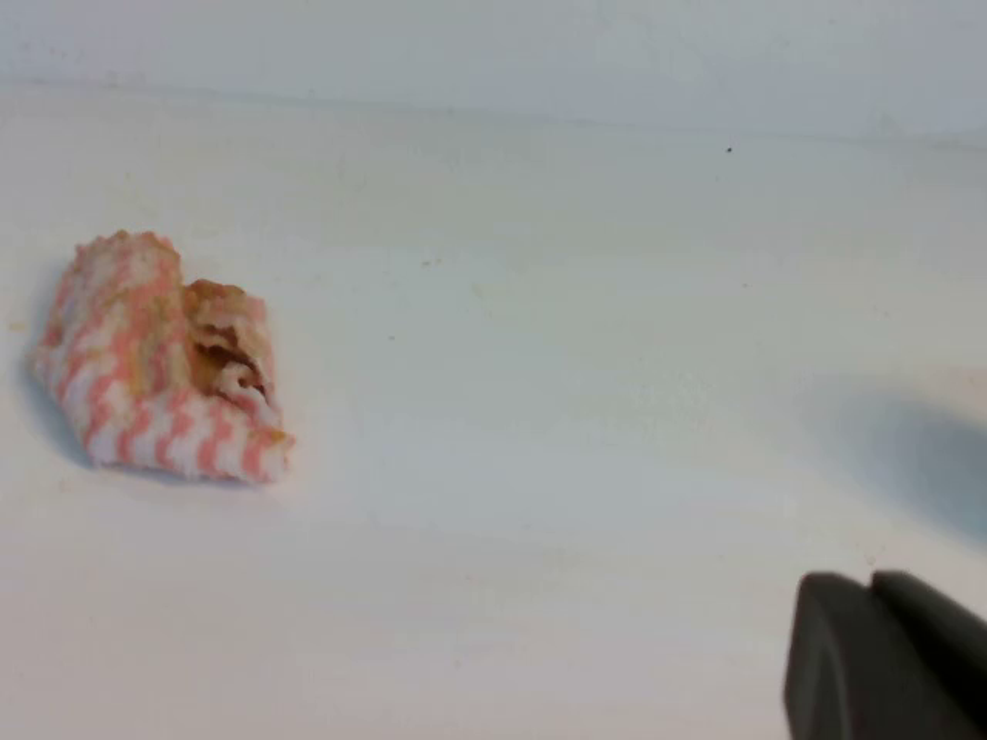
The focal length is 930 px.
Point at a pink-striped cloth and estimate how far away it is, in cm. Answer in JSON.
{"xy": [156, 372], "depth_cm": 32.9}
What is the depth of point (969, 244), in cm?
50.1
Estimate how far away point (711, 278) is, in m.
0.451
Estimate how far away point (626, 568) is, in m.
0.308
